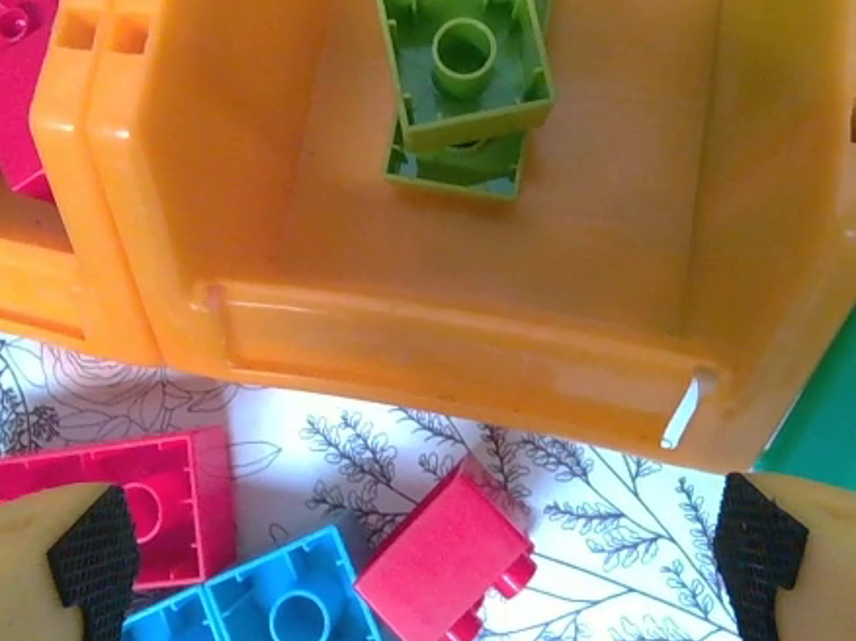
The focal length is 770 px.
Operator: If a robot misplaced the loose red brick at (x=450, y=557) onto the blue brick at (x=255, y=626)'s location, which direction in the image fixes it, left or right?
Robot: Right
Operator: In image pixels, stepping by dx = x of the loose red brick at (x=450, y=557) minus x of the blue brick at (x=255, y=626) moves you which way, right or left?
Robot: Right
